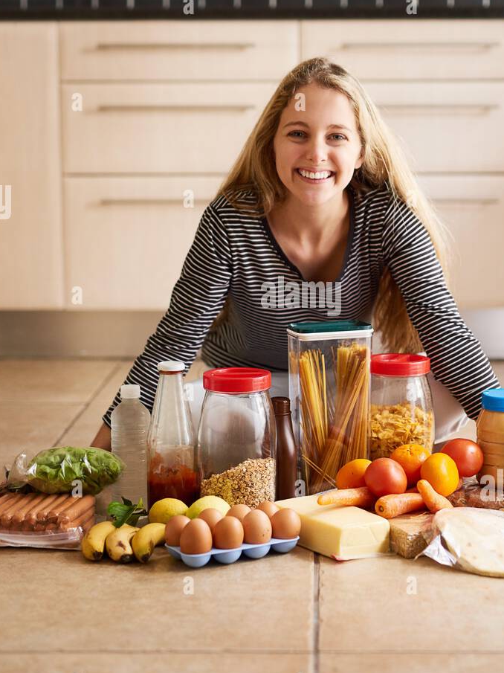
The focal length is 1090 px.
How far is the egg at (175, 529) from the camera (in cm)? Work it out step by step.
Opposite edges: (183, 514), (169, 546)
Physical size ≈ 5.2 cm
Apparent size = √((183 − 169)² + (546 − 514)²) = 35 px
Depth = focal length × physical size ÷ apparent size = 1090 × 5.2 ÷ 35 = 161.9 cm
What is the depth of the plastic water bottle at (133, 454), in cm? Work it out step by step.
Opposite edges: (131, 384), (127, 500)
Physical size ≈ 20.3 cm
Apparent size = √((131 − 127)² + (500 − 384)²) = 116 px
Depth = focal length × physical size ÷ apparent size = 1090 × 20.3 ÷ 116 = 190.8 cm
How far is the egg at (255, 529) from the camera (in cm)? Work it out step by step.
Opposite edges: (257, 509), (257, 544)
Physical size ≈ 5.3 cm
Apparent size = 544 − 509 = 35 px
Depth = focal length × physical size ÷ apparent size = 1090 × 5.3 ÷ 35 = 165.1 cm
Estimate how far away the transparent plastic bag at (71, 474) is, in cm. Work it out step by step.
Opposite edges: (7, 470), (121, 475)
Physical size ≈ 18.7 cm
Apparent size = √((121 − 7)² + (475 − 470)²) = 114 px
Depth = focal length × physical size ÷ apparent size = 1090 × 18.7 ÷ 114 = 178.8 cm
